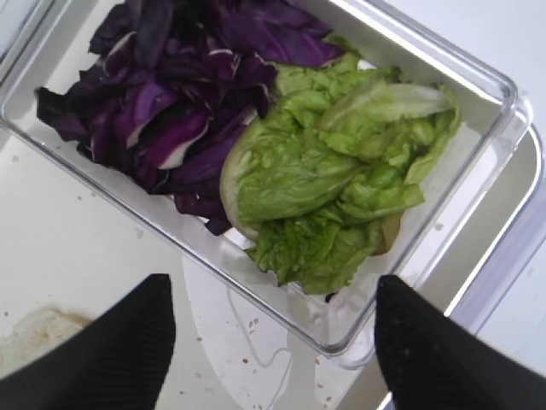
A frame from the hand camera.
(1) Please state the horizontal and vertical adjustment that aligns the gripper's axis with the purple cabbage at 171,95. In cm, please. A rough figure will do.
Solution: left: 5 cm, up: 4 cm
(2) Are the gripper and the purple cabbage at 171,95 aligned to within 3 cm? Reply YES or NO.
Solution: NO
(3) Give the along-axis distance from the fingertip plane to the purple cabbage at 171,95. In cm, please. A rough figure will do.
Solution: 11 cm
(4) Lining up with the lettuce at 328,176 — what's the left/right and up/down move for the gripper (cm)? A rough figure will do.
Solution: right: 3 cm, up: 1 cm
